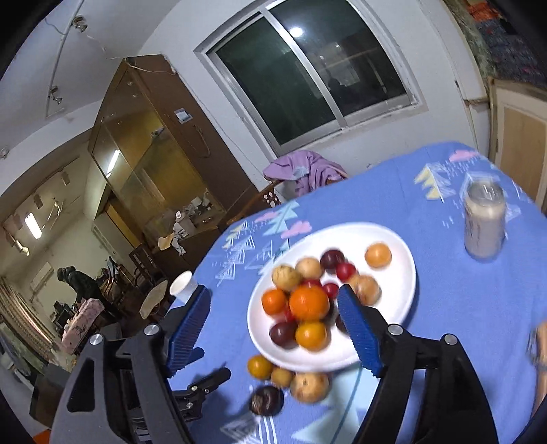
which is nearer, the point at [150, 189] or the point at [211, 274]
the point at [211, 274]
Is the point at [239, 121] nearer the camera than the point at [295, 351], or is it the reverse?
the point at [295, 351]
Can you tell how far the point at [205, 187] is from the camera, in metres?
1.26 meters
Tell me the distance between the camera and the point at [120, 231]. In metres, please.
3.67 meters
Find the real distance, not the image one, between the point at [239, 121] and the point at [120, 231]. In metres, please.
3.92 meters
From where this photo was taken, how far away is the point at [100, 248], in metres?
3.62 meters
